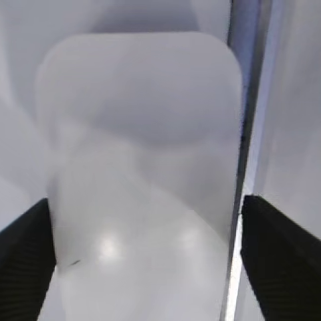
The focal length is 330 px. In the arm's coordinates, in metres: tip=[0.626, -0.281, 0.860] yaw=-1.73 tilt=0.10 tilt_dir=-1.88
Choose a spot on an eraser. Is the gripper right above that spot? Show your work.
Eraser: pixel (141, 168)
Going straight down, the gripper lands at: (149, 217)
Offset right in the image ≈ -0.003 m
Offset up in the image ≈ 0.020 m
Image right, in the arm's axes = (cos(yaw), sin(yaw)) = (cos(-1.73), sin(-1.73)) = (-0.159, -0.987)
Image up, in the arm's axes = (-sin(yaw), cos(yaw)) = (0.987, -0.159)
Move = offset right * image right + offset up * image up = -0.003 * (-0.159, -0.987) + 0.020 * (0.987, -0.159) = (0.020, 0.000) m
Goal = tip + move = (0.626, -0.281) + (0.020, 0.000) = (0.646, -0.281) m
Length of the move = sqrt(0.020^2 + 0.000^2) = 0.02000 m
Lined up (within 0.02 m)? 0.02000 >= 0.02, so no
